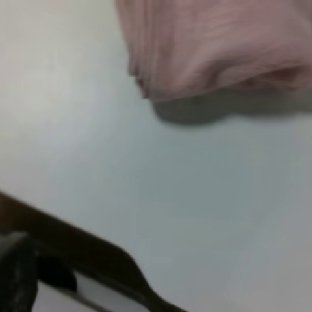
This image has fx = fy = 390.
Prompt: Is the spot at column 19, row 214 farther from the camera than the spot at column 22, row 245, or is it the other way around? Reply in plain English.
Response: The spot at column 19, row 214 is the more distant one.

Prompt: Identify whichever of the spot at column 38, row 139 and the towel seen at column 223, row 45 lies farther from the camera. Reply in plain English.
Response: I'd go with the spot at column 38, row 139.

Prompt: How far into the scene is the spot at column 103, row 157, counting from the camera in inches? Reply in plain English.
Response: Estimated at 15.1 in.

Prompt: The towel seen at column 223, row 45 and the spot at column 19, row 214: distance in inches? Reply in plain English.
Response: I get 9.5 in.

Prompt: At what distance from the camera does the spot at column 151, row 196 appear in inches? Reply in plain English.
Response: Depth: 14.6 in.

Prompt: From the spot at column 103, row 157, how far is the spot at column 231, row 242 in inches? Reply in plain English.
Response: Looks like 5.7 in.

